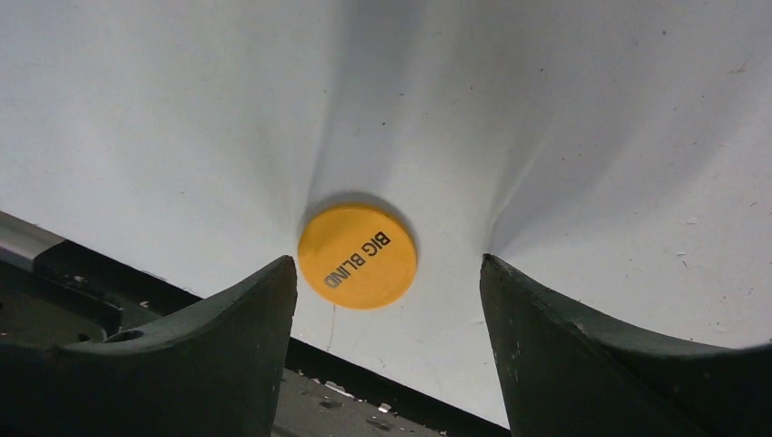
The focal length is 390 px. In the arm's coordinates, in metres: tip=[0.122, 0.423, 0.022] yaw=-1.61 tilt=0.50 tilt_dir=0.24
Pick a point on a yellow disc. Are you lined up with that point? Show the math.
Yellow disc: pixel (358, 259)
Going straight down, the gripper lands at: (389, 259)
Offset right in the image ~ -0.013 m
Offset up in the image ~ -0.001 m
Image right, in the arm's axes = (cos(yaw), sin(yaw)) = (cos(-1.61), sin(-1.61)) = (-0.039, -0.999)
Image up, in the arm's axes = (-sin(yaw), cos(yaw)) = (0.999, -0.039)
Move = offset right * image right + offset up * image up = -0.013 * (-0.039, -0.999) + (-0.001) * (0.999, -0.039) = (0.000, 0.013) m
Goal = tip + move = (0.122, 0.423) + (0.000, 0.013) = (0.122, 0.436) m
Distance to move = sqrt(0.000**2 + 0.013**2) = 0.013 m
Lined up (within 0.02 m)? 0.013 < 0.02, so yes
